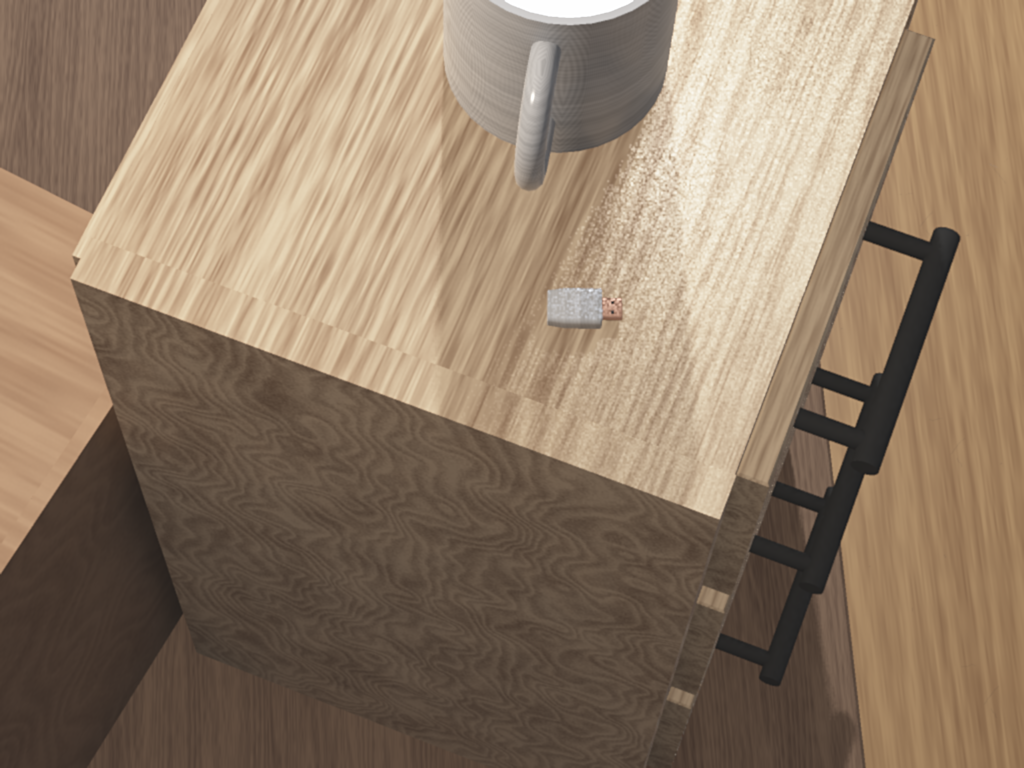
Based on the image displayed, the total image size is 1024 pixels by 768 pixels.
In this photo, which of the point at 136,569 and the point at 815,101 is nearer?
the point at 815,101

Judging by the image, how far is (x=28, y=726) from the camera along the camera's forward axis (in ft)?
3.389

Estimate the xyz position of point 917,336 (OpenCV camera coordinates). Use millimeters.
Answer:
(153, -18, 866)

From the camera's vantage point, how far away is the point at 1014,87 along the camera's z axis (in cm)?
207.8

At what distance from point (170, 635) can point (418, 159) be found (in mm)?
452

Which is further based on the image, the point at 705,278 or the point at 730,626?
the point at 730,626

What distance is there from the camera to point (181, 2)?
1.339 metres

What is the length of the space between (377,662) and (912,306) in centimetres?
33.1

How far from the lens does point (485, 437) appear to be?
2.528ft

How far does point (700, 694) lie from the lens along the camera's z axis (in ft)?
3.862

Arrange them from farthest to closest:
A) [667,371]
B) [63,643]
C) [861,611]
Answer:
[861,611]
[63,643]
[667,371]

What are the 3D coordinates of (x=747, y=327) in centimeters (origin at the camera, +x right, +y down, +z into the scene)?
(8.1, -1.9, 78.5)

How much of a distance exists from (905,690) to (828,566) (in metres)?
0.906

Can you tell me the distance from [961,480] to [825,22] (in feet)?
3.728

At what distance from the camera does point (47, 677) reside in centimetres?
102.6

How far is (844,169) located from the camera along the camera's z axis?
81.1 centimetres

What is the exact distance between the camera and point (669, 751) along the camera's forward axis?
1.106m
